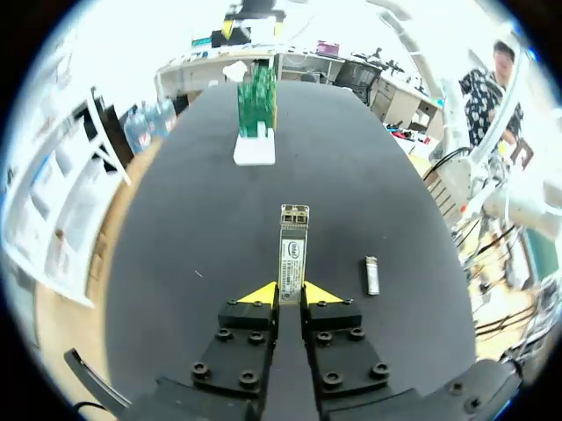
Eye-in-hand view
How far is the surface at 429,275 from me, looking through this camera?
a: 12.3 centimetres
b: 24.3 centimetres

b

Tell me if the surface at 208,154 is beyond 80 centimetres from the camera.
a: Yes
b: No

b

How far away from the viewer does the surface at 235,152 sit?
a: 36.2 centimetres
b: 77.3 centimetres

a

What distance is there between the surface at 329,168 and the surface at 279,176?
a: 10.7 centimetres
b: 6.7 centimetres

a

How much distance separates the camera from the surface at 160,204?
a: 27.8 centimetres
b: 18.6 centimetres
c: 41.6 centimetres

a

